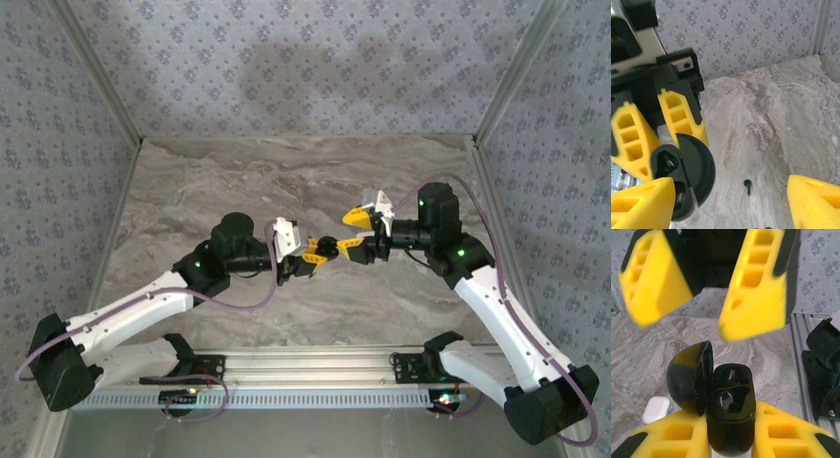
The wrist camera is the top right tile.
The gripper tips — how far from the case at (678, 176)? approximately 3.7 centimetres
